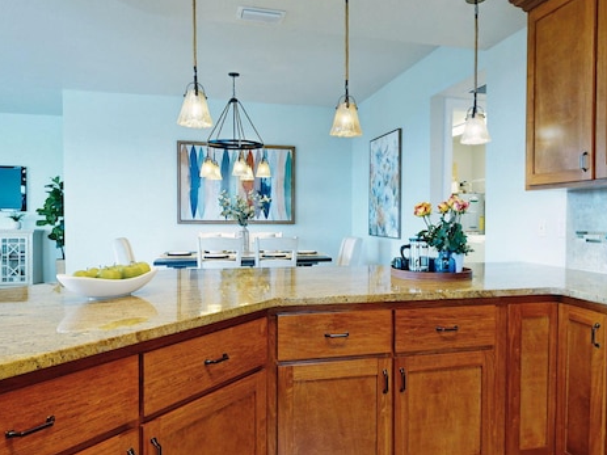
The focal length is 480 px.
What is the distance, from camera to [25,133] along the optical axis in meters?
6.84

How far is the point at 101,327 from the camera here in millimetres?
1305

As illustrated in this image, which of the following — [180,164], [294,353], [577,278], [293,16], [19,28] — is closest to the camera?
[294,353]

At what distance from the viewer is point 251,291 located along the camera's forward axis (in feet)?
6.20

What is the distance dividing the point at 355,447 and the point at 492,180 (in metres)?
2.06

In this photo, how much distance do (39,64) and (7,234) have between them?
278 centimetres

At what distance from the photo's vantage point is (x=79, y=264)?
5.65 m

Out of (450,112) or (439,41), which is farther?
(450,112)

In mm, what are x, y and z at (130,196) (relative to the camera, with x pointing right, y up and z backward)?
(-2009, 367, -5696)

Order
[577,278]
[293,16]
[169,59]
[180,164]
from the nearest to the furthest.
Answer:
[577,278], [293,16], [169,59], [180,164]

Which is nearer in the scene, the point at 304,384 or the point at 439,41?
the point at 304,384

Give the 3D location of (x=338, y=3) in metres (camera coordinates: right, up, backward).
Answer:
(0.19, 1.17, -2.49)

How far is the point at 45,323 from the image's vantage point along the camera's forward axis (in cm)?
136

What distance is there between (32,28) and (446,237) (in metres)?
3.41

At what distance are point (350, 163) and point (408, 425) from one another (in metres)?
4.66

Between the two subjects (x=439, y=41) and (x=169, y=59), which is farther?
(x=169, y=59)

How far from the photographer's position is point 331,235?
6204 mm

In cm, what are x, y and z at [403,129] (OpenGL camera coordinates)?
(97, 95, -458)

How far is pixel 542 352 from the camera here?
1987mm

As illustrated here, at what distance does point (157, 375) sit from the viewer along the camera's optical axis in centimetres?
134

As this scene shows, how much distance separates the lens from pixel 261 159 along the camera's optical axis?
588 cm

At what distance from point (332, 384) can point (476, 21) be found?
213cm

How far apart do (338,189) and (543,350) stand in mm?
4383
